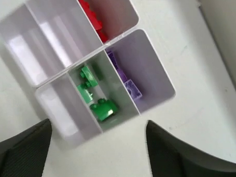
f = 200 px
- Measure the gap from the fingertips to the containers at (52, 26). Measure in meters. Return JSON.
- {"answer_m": 0.247}
